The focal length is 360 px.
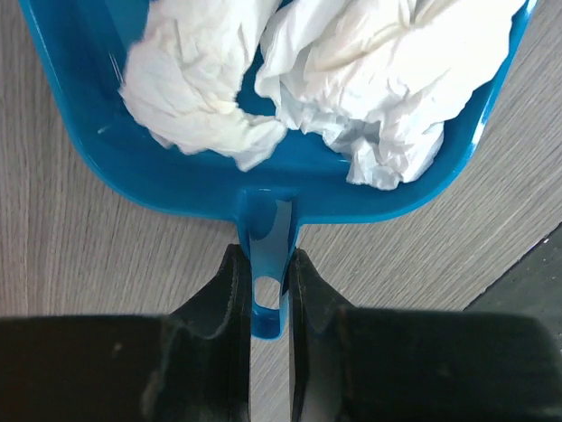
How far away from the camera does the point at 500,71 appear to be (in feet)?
0.282

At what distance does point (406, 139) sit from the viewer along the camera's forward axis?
0.093 meters

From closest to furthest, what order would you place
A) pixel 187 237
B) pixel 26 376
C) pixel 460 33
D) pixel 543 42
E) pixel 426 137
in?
pixel 26 376 < pixel 460 33 < pixel 426 137 < pixel 543 42 < pixel 187 237

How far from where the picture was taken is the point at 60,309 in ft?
0.575

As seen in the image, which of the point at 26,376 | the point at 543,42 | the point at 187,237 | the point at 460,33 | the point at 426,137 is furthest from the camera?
the point at 187,237

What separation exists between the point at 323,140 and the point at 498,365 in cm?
10.1

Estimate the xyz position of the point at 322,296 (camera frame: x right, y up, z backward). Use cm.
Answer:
(1.1, -2.2, -9.1)

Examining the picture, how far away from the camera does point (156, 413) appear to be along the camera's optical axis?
0.032 meters

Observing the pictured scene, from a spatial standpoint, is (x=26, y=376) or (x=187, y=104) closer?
(x=26, y=376)

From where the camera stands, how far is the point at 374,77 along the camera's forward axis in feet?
0.265

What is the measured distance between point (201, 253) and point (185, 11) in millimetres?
107

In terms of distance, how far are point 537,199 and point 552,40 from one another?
7.4 centimetres

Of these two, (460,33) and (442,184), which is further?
(442,184)

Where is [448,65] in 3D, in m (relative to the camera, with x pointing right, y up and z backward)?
(0.038, 0.033, -0.080)

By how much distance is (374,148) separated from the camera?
0.106 metres

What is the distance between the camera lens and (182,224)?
15.1 centimetres

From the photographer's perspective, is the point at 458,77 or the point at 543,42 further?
the point at 543,42

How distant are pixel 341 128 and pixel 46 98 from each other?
0.311 ft

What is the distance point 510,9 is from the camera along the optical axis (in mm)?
74

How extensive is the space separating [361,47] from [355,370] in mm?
69

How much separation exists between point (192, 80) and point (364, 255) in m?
0.121

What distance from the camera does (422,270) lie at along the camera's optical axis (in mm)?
187

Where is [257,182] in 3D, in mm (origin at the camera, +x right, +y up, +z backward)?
(-8, 10, -125)
